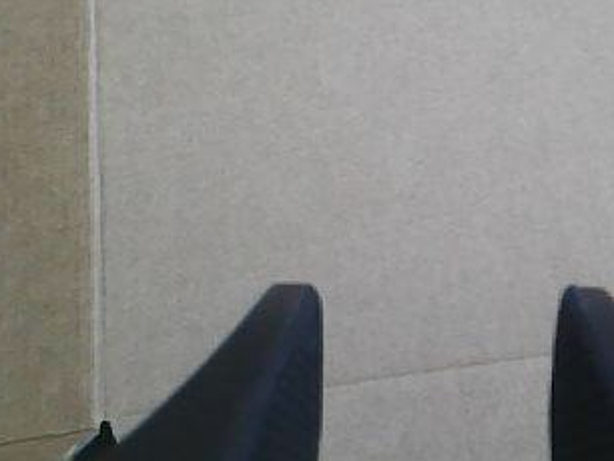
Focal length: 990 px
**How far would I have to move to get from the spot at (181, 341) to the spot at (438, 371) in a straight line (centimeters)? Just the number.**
7.4

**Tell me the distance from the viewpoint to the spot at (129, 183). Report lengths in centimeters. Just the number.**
31.2

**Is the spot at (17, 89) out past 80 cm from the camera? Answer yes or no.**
no

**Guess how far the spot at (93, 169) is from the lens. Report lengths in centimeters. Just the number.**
31.5

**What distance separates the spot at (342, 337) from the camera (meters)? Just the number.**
0.286

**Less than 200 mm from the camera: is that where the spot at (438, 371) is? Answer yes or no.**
no

